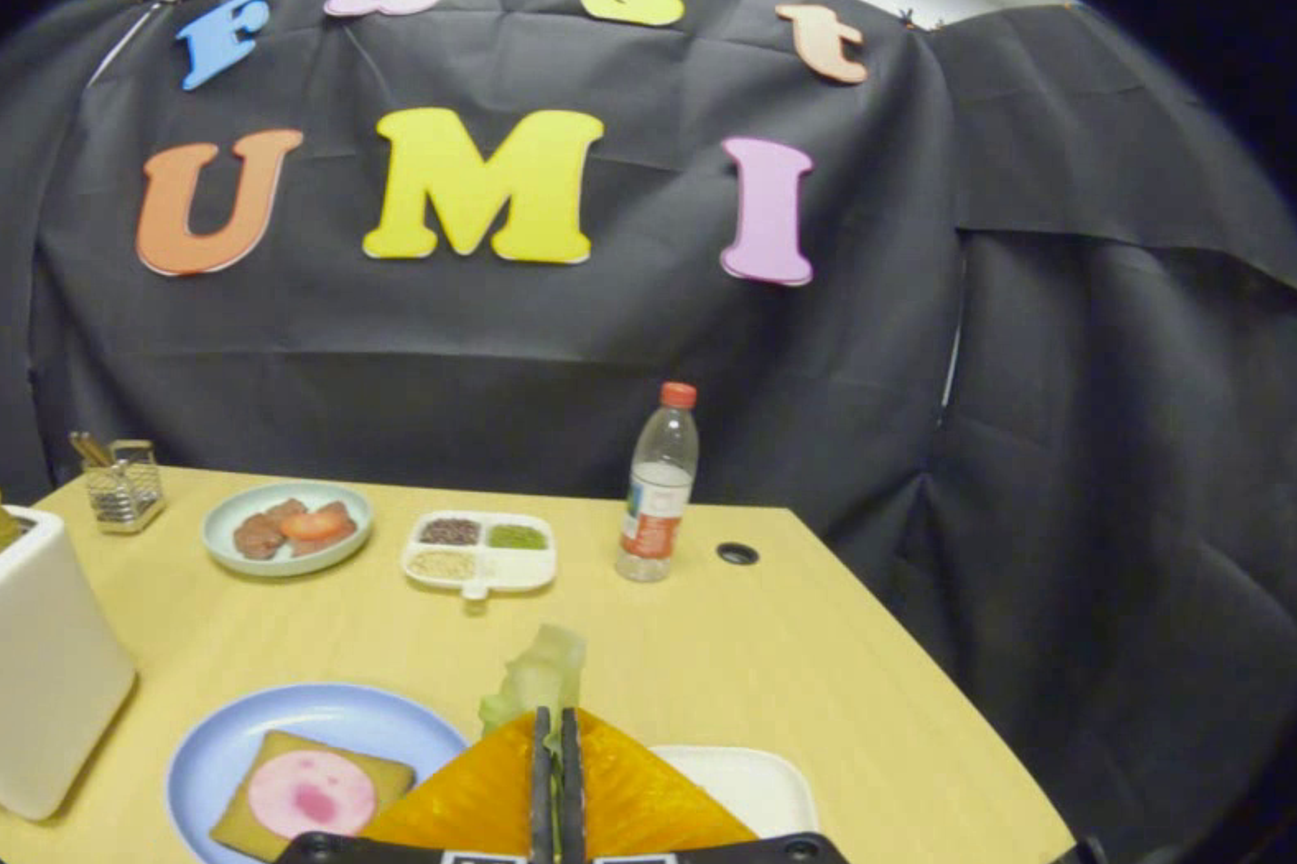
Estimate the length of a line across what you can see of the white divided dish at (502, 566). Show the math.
Physical span ≈ 16.7 cm
Edge pixels: (404, 551), (557, 560)
Span in pixels = √((557 − 404)² + (560 − 551)²) = 153 px
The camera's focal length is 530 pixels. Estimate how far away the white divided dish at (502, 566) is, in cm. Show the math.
Depth = focal length × physical span ÷ span in pixels = 530 × 16.7 ÷ 153 = 57.8 cm
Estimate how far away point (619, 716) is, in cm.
36.9
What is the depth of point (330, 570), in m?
0.514
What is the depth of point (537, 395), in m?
0.829
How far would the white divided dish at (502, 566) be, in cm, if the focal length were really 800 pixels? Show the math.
Depth = focal length × physical span ÷ span in pixels = 800 × 16.7 ÷ 153 = 87.3 cm
